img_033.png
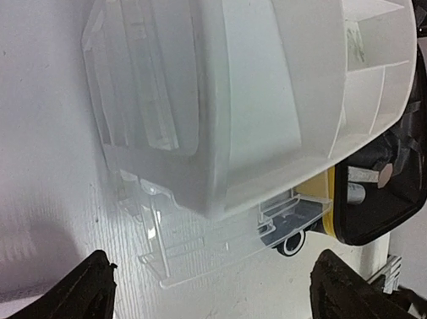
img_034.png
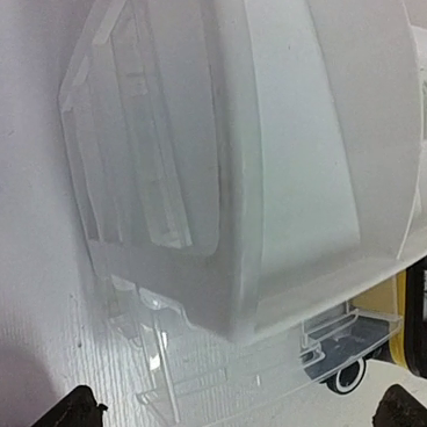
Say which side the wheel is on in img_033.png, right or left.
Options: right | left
right
